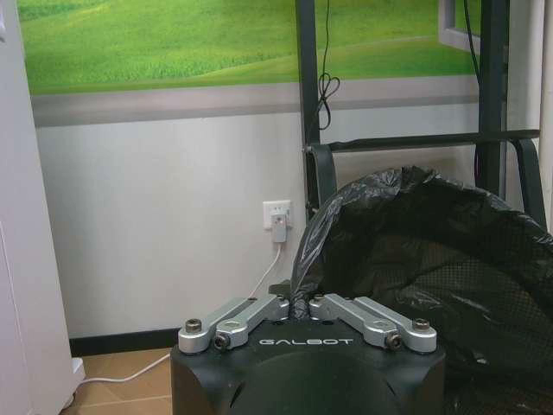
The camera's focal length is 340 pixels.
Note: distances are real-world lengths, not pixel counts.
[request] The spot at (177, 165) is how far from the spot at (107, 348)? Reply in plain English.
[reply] Looks like 59.7 cm.
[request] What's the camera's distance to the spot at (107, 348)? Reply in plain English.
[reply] Somewhere near 102.6 cm.
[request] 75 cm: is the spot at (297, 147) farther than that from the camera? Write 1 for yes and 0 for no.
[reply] 1
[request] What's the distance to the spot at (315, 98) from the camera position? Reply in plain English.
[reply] 85.5 cm from the camera.
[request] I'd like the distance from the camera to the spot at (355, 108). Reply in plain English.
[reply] It's roughly 100.9 cm from the lens.
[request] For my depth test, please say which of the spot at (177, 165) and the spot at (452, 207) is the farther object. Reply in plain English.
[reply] Farther: the spot at (177, 165)
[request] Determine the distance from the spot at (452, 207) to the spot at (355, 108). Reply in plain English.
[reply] That's roughly 81.6 cm.
